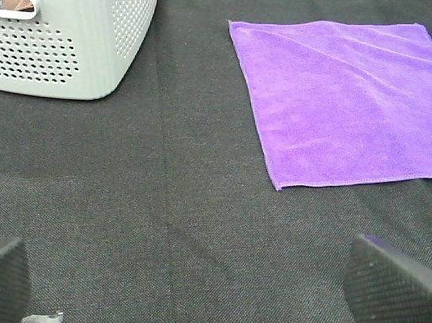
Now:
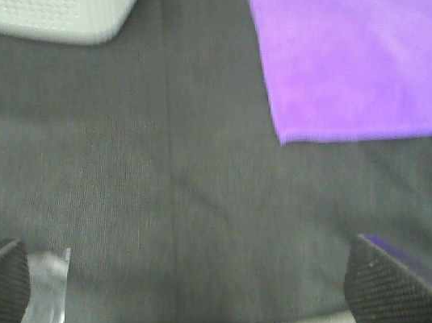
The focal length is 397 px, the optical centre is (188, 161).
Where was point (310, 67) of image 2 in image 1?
[301, 119]
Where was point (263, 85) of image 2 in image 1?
[257, 137]
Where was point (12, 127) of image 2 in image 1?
[9, 184]
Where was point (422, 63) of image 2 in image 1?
[409, 113]
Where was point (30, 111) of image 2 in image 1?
[28, 167]
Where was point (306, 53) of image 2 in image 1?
[296, 106]
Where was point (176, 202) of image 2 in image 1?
[174, 255]
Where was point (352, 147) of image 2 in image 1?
[348, 195]
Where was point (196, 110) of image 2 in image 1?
[192, 162]
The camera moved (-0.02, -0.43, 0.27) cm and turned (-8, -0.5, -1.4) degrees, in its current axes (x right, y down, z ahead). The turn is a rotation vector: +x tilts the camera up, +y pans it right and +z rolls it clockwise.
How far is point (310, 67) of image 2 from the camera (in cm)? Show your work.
Match in image 1: (301, 119)
Lens distortion: small
Without the rotation = (301, 119) rotated by (8, 0.5, 1.4) degrees = (309, 64)
Disparity in y = 64 - 67 = -3 px, too small to triangulate
Depth by eye: about 48.7 cm
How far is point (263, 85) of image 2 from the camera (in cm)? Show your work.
Match in image 1: (257, 137)
Lens distortion: small
Without the rotation = (257, 137) rotated by (8, 0.5, 1.4) degrees = (263, 82)
Disparity in y = 82 - 85 = -3 px, too small to triangulate
Depth by eye: about 47.0 cm
